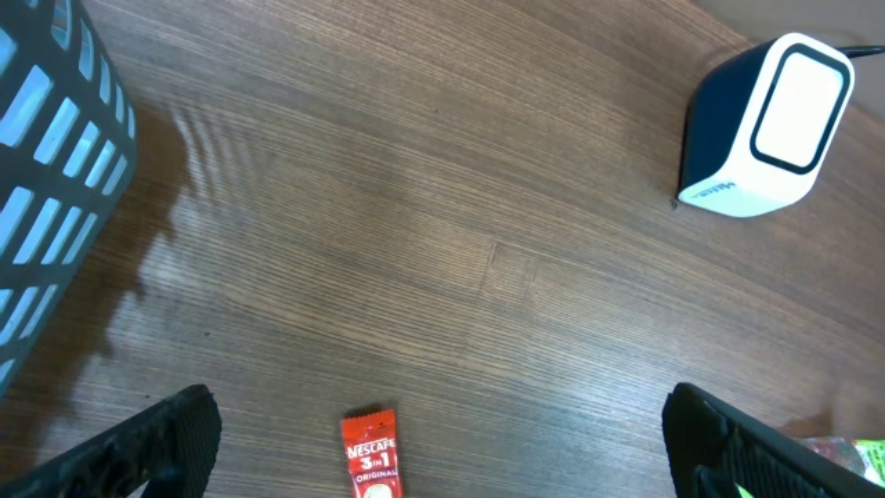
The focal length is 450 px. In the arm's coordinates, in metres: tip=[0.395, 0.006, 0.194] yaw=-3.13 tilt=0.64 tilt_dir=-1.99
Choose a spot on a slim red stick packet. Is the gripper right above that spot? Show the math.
Slim red stick packet: pixel (369, 430)
Going straight down, the gripper lands at: (346, 337)
Gap right in the picture ≈ 0.016 m
Gap up in the picture ≈ -0.058 m
Picture right, in the arm's axes = (cos(yaw), sin(yaw)) = (cos(-3.13), sin(-3.13)) = (-1.000, -0.012)
Picture up, in the arm's axes = (-sin(yaw), cos(yaw)) = (0.012, -1.000)
Move = gap right * picture right + gap up * picture up = 0.016 * (-1.000, -0.012) + (-0.058) * (0.012, -1.000) = (-0.017, 0.058) m
Goal = tip + move = (0.395, 0.006) + (-0.017, 0.058) = (0.378, 0.064) m
Length of the move = sqrt((-0.017)^2 + 0.058^2) = 0.060 m
Lined up (within 0.02 m)? 0.060 >= 0.02, so no
